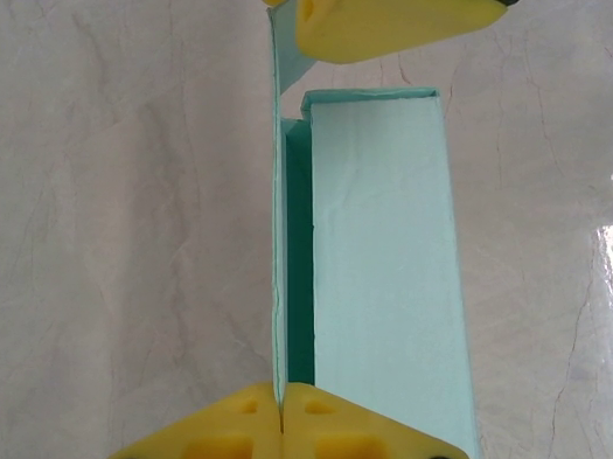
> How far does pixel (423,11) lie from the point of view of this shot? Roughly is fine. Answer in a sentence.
Relative to the camera, pixel (423,11) sits at a depth of 8 cm.
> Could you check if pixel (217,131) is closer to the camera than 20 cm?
No
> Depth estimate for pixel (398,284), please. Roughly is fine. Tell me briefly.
Judging by eye, pixel (398,284) is 12 cm from the camera.
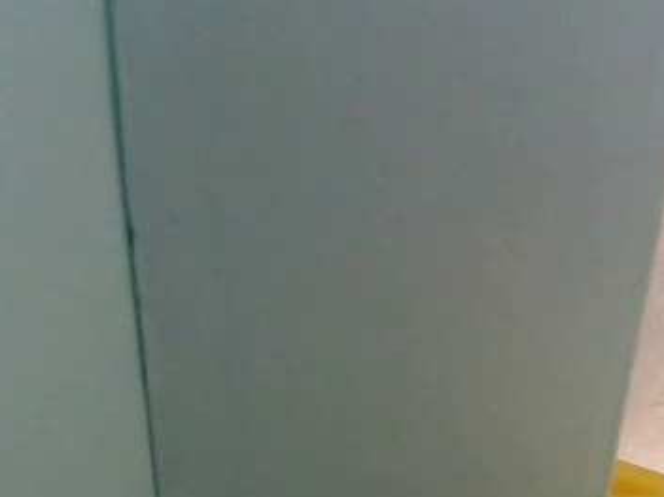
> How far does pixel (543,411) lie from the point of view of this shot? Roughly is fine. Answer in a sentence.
Relative to the camera, pixel (543,411) sits at a depth of 7 cm.
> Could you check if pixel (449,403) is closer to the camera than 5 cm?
No
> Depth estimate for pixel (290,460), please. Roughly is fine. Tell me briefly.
Judging by eye, pixel (290,460) is 7 cm from the camera.
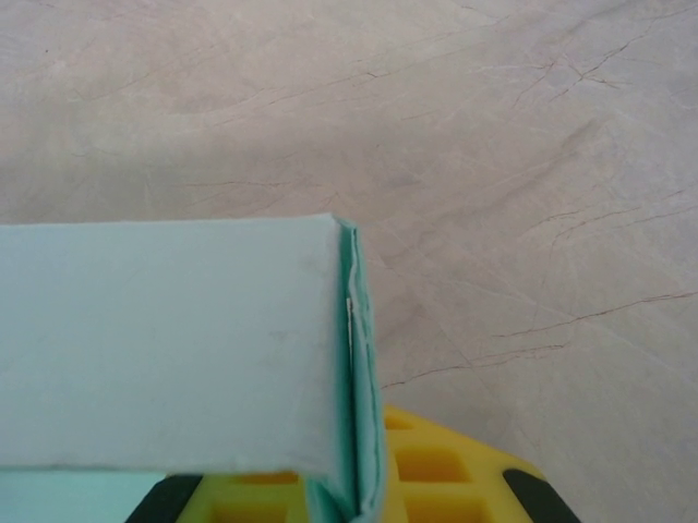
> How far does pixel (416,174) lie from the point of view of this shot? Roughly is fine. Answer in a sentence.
Relative to the camera, pixel (416,174) sits at a depth of 17 cm.
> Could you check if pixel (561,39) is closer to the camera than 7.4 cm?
No
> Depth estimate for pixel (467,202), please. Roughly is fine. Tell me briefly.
Judging by eye, pixel (467,202) is 16 cm from the camera.
